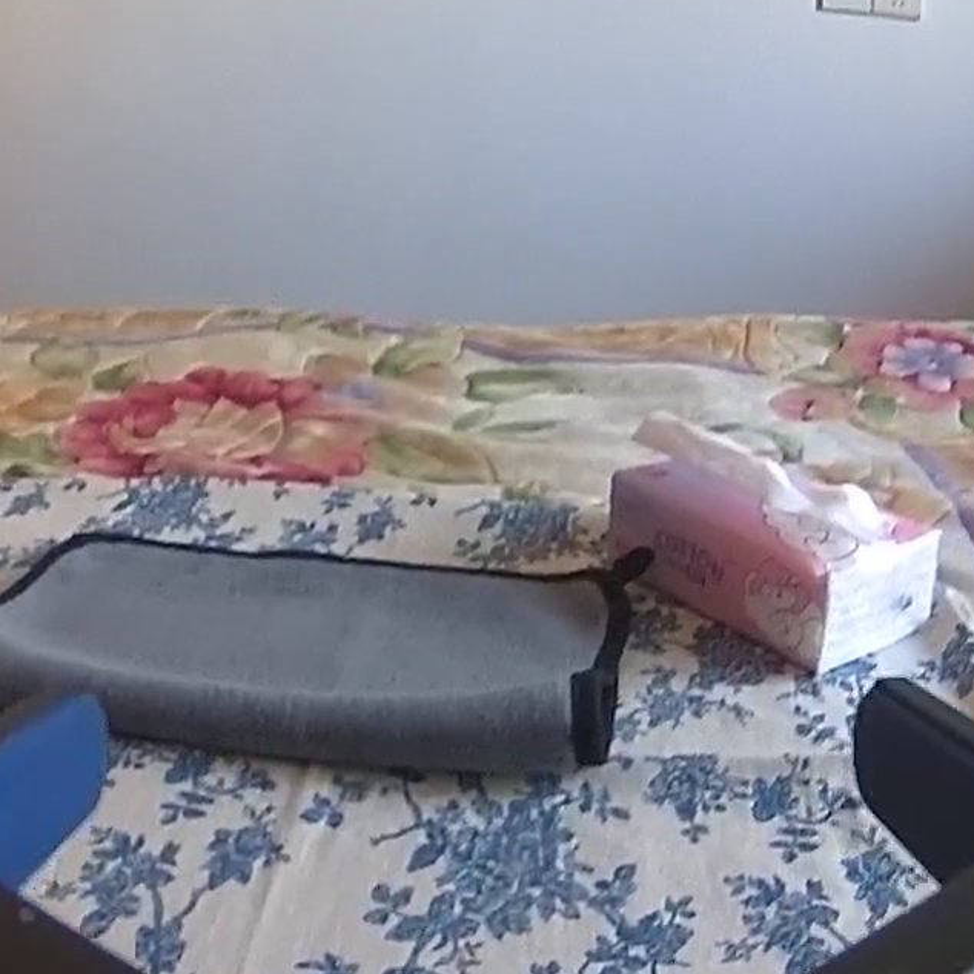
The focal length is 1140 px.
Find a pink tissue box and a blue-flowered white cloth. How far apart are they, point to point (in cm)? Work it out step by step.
Pink tissue box: pixel (825, 596), depth ≈ 46.9 cm
Blue-flowered white cloth: pixel (713, 861), depth ≈ 36.1 cm
Difference across the image ≈ 10.1 cm
Depth difference = 46.9 - 36.1 = 10.8 cm
Distance = √(difference across the image² + depth difference²) = √(10.1² + 10.8²) = 14.8 cm
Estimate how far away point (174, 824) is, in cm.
36.9
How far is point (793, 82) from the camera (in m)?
1.629
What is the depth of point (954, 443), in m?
0.835
